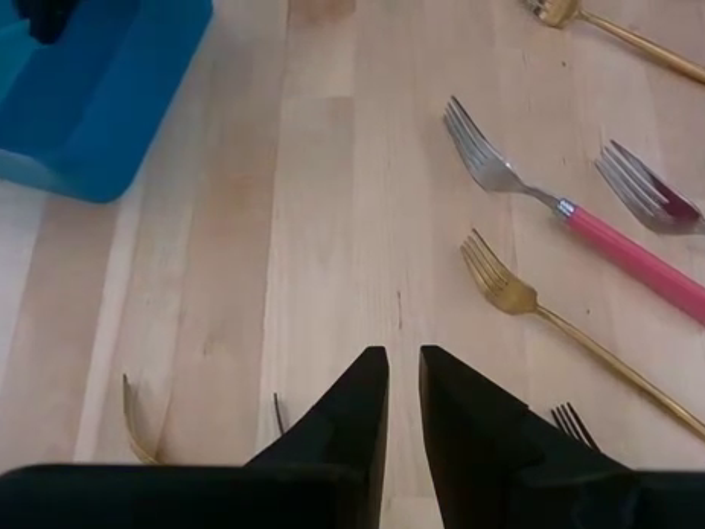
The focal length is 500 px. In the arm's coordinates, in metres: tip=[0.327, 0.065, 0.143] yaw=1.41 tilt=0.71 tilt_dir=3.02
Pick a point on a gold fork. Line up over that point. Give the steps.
Gold fork: pixel (510, 294)
Going straight down, the gripper lands at: (387, 421)
Error right in the picture ≈ 0.066 m
Error up in the picture ≈ 0.063 m
Picture right, in the arm's axes = (cos(yaw), sin(yaw)) = (cos(1.41), sin(1.41)) = (0.160, 0.987)
Picture up, in the arm's axes = (-sin(yaw), cos(yaw)) = (-0.987, 0.160)
Move = error right × picture right + error up × picture up = 0.066 × (0.160, 0.987) + 0.063 × (-0.987, 0.160) = (-0.052, 0.075) m
New position = tip + move = (0.327, 0.065) + (-0.052, 0.075) = (0.275, 0.140) m
Distance to move = √((-0.052)² + 0.075²) = 0.091 m
Lined up before the move (within 0.02 m)? 0.091 ≥ 0.02, so no
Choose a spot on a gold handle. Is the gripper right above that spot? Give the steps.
Gold handle: pixel (666, 403)
Going straight down, the gripper lands at: (387, 421)
Error right in the picture ≈ 0.141 m
Error up in the picture ≈ 0.008 m
Picture right, in the arm's axes = (cos(yaw), sin(yaw)) = (cos(1.41), sin(1.41)) = (0.160, 0.987)
Picture up, in the arm's axes = (-sin(yaw), cos(yaw)) = (-0.987, 0.160)
Move = error right × picture right + error up × picture up = 0.141 × (0.160, 0.987) + 0.008 × (-0.987, 0.160) = (0.015, 0.140) m
New position = tip + move = (0.327, 0.065) + (0.015, 0.140) = (0.342, 0.205) m
Distance to move = √(0.015² + 0.140²) = 0.141 m
Lined up (within 0.02 m)? 0.141 ≥ 0.02, so no
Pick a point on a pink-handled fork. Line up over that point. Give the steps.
Pink-handled fork: pixel (663, 211)
Going straight down, the gripper lands at: (387, 421)
Error right in the picture ≈ 0.155 m
Error up in the picture ≈ 0.109 m
Picture right, in the arm's axes = (cos(yaw), sin(yaw)) = (cos(1.41), sin(1.41)) = (0.160, 0.987)
Picture up, in the arm's axes = (-sin(yaw), cos(yaw)) = (-0.987, 0.160)
Move = error right × picture right + error up × picture up = 0.155 × (0.160, 0.987) + 0.109 × (-0.987, 0.160) = (-0.083, 0.170) m
New position = tip + move = (0.327, 0.065) + (-0.083, 0.170) = (0.244, 0.235) m
Distance to move = √((-0.083)² + 0.170²) = 0.189 m
Lined up before the move (within 0.02 m)? 0.189 ≥ 0.02, so no
